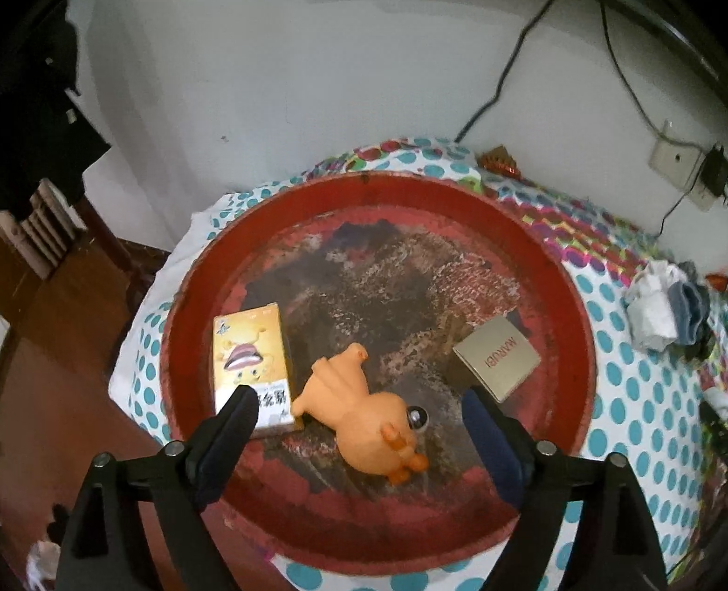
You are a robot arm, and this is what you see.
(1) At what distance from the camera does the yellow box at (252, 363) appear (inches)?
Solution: approximately 6.7 in
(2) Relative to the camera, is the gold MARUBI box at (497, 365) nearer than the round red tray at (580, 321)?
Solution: yes
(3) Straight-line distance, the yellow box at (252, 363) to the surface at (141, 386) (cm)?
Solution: approximately 29.3 cm
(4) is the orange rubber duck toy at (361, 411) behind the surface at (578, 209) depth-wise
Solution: no
